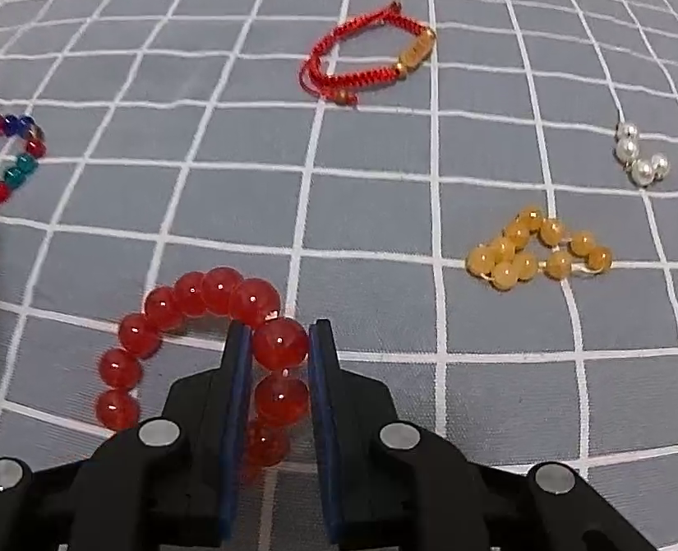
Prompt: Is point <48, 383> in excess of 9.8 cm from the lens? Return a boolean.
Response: true

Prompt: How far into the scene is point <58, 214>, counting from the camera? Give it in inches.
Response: The depth of point <58, 214> is 7.2 in.

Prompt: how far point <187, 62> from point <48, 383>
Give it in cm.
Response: Point <48, 383> lies at a distance from point <187, 62> of about 16.7 cm.

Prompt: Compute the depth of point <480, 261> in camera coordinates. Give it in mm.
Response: The distance between the lens and point <480, 261> is 176 mm.

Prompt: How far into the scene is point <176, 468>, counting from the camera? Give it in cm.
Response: From the lens, point <176, 468> is about 7.2 cm away.

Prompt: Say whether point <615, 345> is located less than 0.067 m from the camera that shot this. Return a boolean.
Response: false

